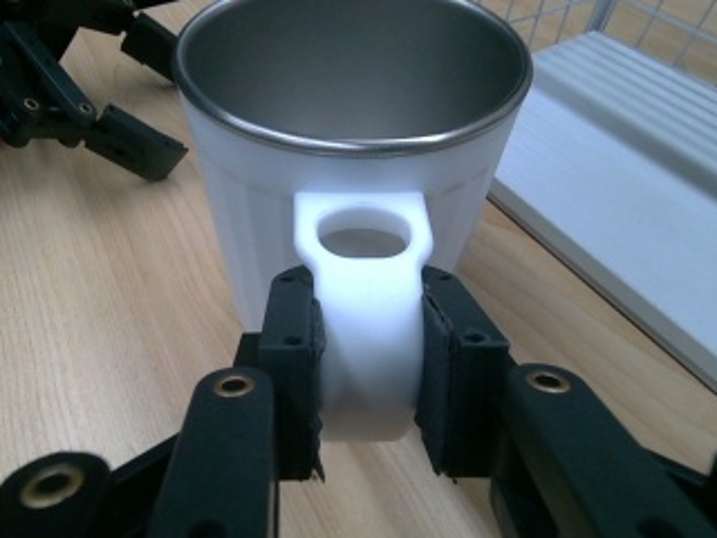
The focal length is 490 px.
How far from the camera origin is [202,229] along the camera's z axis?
21.4cm

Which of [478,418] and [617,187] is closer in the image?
[478,418]

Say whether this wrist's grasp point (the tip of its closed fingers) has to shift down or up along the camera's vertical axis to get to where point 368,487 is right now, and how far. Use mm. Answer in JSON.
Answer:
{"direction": "down", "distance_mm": 62}

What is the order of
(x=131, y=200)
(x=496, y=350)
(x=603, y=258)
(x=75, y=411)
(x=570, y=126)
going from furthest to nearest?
(x=570, y=126), (x=131, y=200), (x=603, y=258), (x=75, y=411), (x=496, y=350)

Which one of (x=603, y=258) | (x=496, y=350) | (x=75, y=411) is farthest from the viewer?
(x=603, y=258)

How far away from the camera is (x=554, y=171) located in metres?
0.228

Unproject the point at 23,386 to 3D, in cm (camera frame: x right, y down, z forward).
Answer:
(-11.9, 4.2, 16.3)

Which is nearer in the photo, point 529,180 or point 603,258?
point 603,258

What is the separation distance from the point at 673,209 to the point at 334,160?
0.190m

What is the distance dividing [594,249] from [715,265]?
0.045 m

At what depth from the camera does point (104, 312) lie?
18.4 centimetres

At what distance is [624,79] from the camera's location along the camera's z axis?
0.279 m

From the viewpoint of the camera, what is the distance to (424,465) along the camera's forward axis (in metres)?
0.158

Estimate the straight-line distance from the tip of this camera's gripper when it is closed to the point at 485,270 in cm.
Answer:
11.1

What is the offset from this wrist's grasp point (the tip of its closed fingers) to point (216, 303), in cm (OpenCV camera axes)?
(-5.6, 0.7, 7.8)

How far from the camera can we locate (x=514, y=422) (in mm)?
67

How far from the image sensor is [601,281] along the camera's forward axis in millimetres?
200

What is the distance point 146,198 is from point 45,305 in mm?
67

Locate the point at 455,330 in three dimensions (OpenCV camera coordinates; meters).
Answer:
(0.014, 0.009, 0.072)

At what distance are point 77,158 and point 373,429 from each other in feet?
0.752

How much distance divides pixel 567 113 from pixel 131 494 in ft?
0.861

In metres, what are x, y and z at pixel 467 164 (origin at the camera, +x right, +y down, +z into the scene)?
(0.020, -0.019, 0.092)

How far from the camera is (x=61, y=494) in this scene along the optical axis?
0.051 metres

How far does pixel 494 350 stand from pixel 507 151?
0.186 m

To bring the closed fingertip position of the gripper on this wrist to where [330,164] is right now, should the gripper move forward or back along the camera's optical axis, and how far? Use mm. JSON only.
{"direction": "back", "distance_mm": 29}

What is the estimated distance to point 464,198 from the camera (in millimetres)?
100

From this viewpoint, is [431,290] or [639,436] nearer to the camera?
[431,290]
